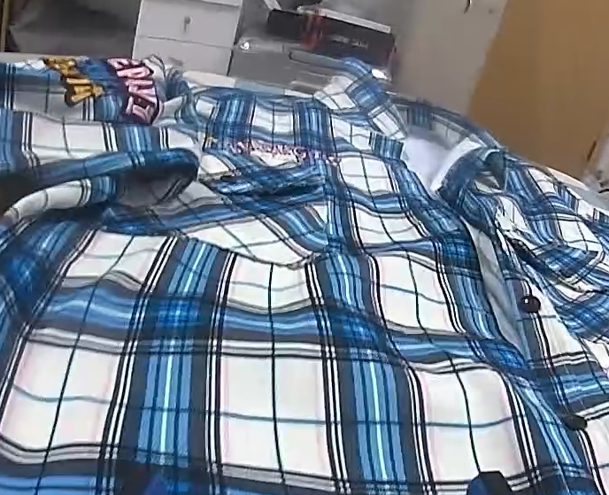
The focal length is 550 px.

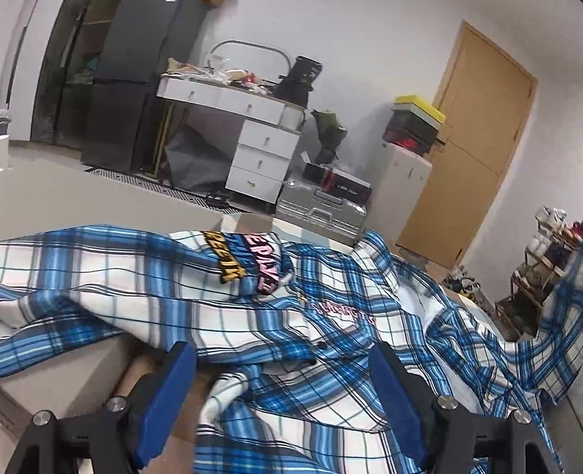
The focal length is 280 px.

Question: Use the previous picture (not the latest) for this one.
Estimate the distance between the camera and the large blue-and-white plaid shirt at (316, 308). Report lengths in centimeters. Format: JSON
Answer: {"value_cm": 24.5}

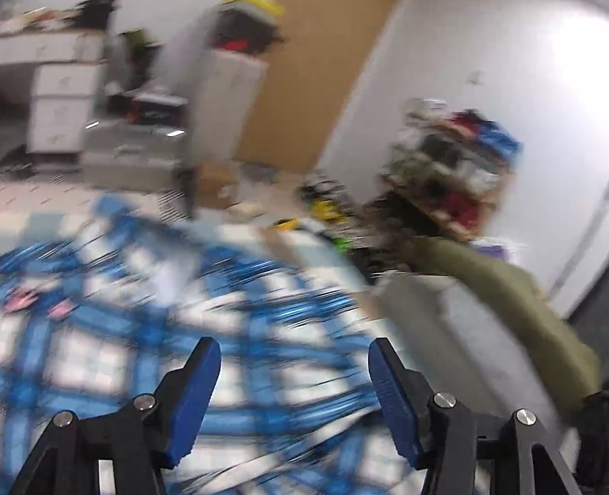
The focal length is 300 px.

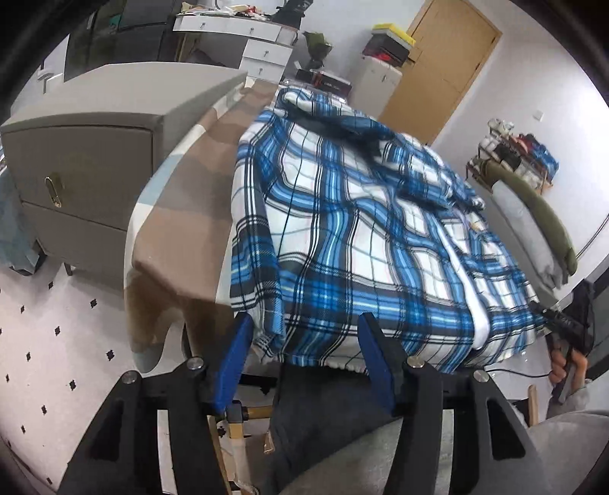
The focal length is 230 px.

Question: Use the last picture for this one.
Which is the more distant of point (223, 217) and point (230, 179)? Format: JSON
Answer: {"value": "point (230, 179)"}

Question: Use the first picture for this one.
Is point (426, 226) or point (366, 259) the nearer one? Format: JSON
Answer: {"value": "point (366, 259)"}

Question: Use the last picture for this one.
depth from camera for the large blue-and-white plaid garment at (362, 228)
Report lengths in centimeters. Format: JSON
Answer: {"value_cm": 19.2}

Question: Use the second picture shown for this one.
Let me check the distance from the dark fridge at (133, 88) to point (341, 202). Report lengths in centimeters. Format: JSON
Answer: {"value_cm": 138.1}

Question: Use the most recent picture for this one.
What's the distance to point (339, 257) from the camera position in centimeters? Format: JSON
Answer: {"value_cm": 16.2}

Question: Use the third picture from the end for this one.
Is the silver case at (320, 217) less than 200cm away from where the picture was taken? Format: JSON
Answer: {"value": true}

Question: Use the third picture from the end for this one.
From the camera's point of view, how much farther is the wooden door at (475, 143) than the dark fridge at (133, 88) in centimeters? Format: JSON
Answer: {"value_cm": 31.5}

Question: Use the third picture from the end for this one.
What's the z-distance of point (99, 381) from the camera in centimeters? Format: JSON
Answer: {"value_cm": 12.5}

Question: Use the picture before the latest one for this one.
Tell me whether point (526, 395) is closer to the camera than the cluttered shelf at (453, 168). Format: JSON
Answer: {"value": true}

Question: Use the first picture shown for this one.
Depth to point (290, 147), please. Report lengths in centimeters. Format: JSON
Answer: {"value_cm": 43.3}

